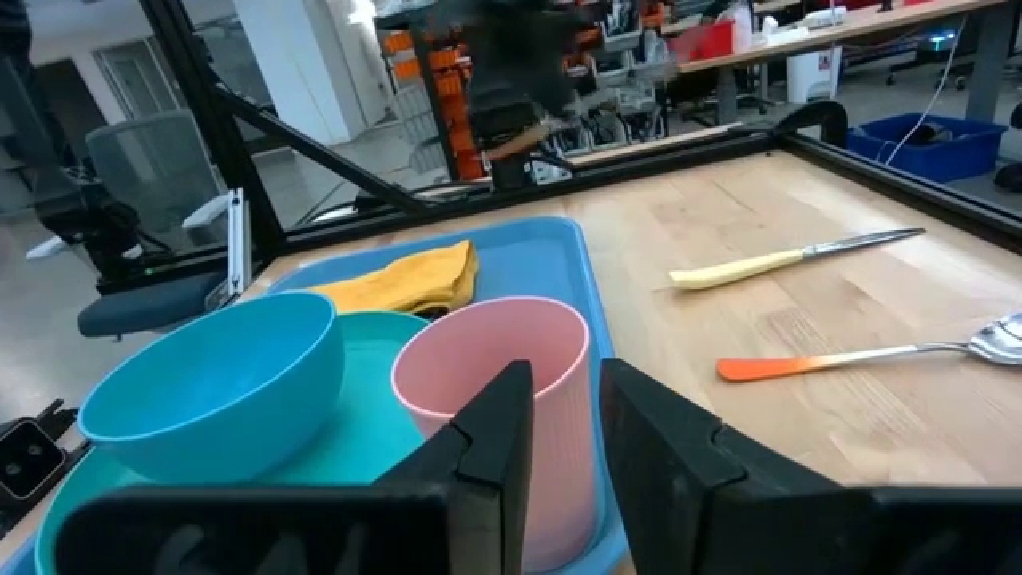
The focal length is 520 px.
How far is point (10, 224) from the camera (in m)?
3.555
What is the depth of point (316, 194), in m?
4.065
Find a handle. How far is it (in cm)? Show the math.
Pixel: (711, 277)
Edge pixels: (674, 282), (801, 259)
Size in the image = sqrt((801 - 674)^2 + (282 - 259)^2) = 129 px
True size ≈ 10.6 cm
Distance = focal length * true size / size in the image = 520 * 10.6 / 129 = 42.7 cm
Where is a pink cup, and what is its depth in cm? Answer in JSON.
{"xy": [505, 329], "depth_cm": 23.8}
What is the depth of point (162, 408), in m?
0.328
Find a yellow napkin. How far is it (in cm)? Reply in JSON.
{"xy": [427, 281], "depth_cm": 47.0}
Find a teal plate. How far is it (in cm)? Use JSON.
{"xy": [371, 436], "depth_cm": 32.8}
